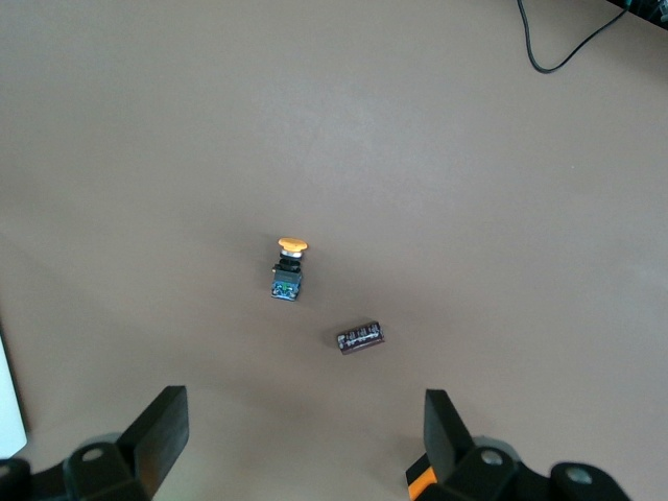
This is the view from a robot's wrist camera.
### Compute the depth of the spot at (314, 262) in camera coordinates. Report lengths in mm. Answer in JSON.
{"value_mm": 563}

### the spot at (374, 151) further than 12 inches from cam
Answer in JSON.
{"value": true}

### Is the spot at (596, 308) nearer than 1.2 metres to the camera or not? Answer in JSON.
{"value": true}

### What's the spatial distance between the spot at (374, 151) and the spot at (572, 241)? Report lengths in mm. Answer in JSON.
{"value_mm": 298}

